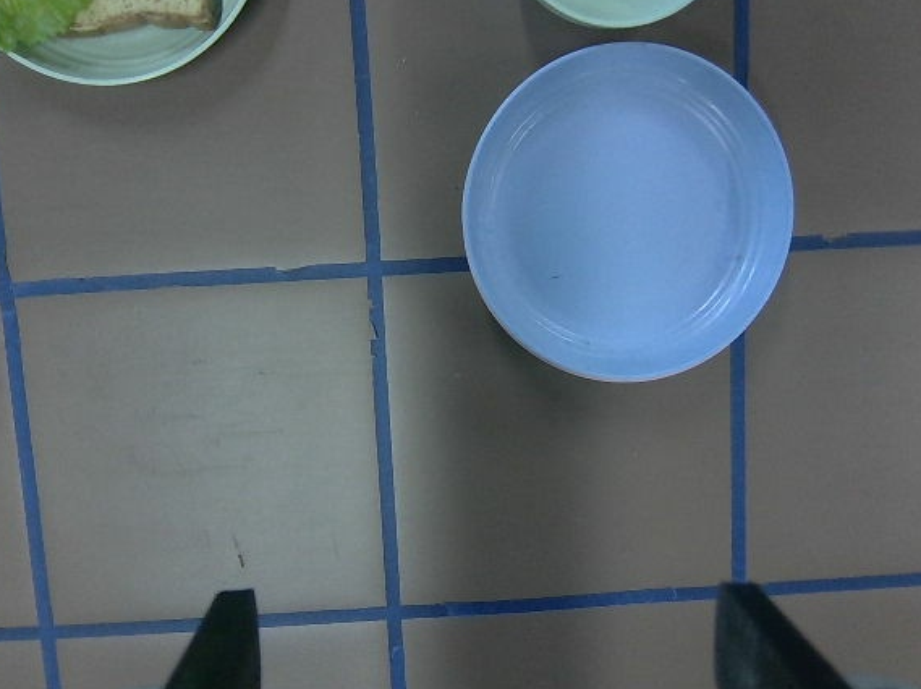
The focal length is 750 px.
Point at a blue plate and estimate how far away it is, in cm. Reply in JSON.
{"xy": [630, 193], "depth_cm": 48.4}
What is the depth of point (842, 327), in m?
0.503
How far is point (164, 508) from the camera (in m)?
0.511
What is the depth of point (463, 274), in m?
0.495
